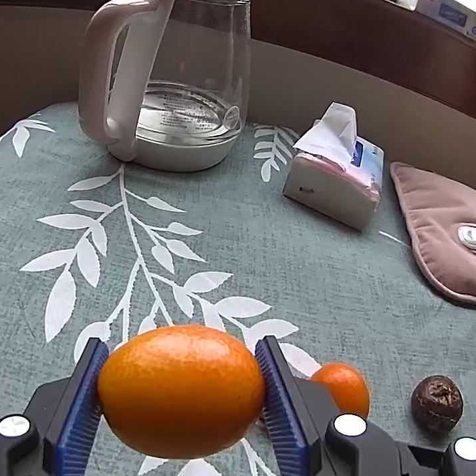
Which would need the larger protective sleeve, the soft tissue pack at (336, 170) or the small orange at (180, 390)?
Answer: the soft tissue pack
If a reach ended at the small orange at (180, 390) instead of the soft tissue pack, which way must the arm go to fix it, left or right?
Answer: right
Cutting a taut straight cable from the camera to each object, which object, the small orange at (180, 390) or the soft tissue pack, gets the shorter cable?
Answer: the small orange
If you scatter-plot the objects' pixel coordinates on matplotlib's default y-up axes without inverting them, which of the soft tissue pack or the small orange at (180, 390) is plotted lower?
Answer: the soft tissue pack
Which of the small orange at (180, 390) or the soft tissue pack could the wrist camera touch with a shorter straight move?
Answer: the small orange
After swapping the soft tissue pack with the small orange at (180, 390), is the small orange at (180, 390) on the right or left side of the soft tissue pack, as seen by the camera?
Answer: right
